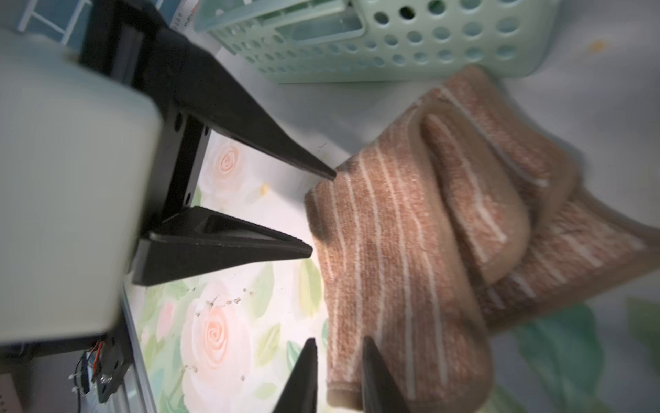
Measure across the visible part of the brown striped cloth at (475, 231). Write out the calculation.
Actual span ≈ 14.2 cm
Edge pixels: (327, 348), (570, 157)
Span in the image = √((570 − 327)² + (348 − 157)²) = 309 px
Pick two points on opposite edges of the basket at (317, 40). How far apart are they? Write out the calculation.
Actual span ≈ 22.4 cm
Edge pixels: (219, 41), (547, 41)
Span in the image = 547 − 219 = 328 px
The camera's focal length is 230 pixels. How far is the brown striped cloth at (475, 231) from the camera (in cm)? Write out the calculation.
Depth = focal length × actual span ÷ span in the image = 230 × 14.2 ÷ 309 = 10.6 cm
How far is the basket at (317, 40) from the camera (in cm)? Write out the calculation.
Depth = focal length × actual span ÷ span in the image = 230 × 22.4 ÷ 328 = 15.7 cm
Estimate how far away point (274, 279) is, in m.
0.198
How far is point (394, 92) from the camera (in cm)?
17.1
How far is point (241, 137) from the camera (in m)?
0.101
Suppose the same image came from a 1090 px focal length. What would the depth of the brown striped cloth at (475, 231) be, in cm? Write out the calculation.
Depth = focal length × actual span ÷ span in the image = 1090 × 14.2 ÷ 309 = 50.1 cm
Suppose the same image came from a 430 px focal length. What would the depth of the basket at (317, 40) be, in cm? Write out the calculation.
Depth = focal length × actual span ÷ span in the image = 430 × 22.4 ÷ 328 = 29.4 cm
